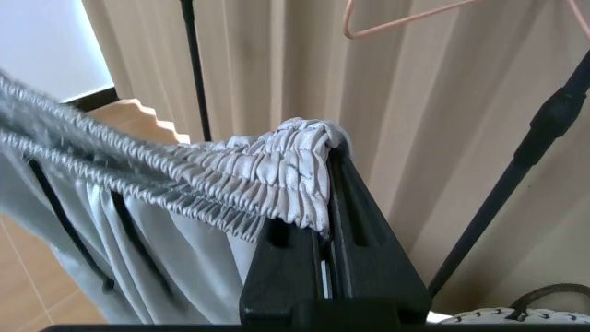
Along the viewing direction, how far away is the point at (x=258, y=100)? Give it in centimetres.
The camera is 85.0 cm from the point at (x=258, y=100).
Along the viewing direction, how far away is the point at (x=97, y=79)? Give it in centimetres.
The camera is 178.3 cm from the point at (x=97, y=79).
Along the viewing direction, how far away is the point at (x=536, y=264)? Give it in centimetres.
The camera is 63.0 cm from the point at (x=536, y=264).
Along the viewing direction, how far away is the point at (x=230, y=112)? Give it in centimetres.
The camera is 108.4 cm from the point at (x=230, y=112).
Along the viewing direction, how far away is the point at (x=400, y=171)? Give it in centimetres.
The camera is 76.1 cm from the point at (x=400, y=171).
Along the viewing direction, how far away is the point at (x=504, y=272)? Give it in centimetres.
The camera is 69.3 cm from the point at (x=504, y=272).
